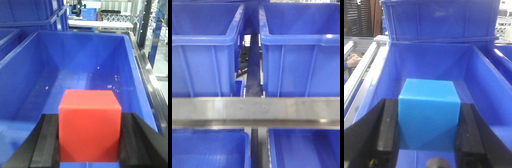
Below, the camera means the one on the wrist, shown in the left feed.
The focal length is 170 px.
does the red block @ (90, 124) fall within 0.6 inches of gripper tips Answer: no
